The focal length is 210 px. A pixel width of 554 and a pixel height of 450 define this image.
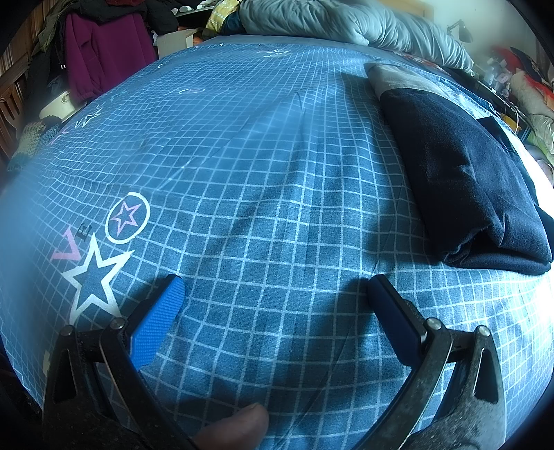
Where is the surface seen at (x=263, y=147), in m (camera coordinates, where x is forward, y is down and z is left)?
(0.173, -0.062, 0.010)

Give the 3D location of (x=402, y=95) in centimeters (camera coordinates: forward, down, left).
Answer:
(19.0, -15.2, -15.5)

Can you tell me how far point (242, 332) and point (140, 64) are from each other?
1.240m

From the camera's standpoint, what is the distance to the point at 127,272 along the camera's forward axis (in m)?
0.107

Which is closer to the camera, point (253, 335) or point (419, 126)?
point (253, 335)

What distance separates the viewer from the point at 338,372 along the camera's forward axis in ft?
0.269

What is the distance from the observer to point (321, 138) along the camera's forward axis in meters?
0.181

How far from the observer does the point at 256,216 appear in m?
0.132

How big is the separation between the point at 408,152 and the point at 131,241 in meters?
0.230

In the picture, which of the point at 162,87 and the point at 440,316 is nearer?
the point at 440,316

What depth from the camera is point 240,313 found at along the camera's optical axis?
101 mm

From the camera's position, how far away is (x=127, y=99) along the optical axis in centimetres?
26.3

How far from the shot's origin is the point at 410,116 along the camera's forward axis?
0.544 feet

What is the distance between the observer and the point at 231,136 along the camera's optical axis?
183mm

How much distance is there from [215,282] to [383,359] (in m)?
0.101

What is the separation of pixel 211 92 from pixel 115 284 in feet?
0.892

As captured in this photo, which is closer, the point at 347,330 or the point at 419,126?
the point at 347,330

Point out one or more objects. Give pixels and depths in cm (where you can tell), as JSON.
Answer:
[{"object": "magenta garment", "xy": [100, 55]}, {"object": "grey-green duvet", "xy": [346, 24]}, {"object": "blue checked bedspread", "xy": [260, 166], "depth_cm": 15.8}, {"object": "grey-white cloth", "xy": [395, 78], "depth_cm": 22.3}, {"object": "dark navy garment", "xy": [460, 172]}]
